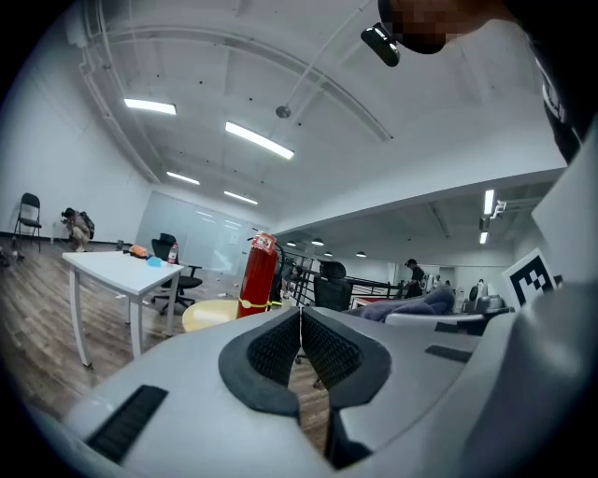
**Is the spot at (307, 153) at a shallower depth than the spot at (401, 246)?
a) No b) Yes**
b

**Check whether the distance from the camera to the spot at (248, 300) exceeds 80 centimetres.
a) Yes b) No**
b

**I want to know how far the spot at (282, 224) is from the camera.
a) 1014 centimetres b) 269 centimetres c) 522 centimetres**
c

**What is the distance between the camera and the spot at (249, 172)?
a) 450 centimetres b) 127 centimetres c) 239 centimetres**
a

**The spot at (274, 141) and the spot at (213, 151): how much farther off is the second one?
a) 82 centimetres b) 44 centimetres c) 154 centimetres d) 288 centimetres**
c

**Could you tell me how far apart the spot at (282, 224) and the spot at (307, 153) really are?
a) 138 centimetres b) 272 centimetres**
b

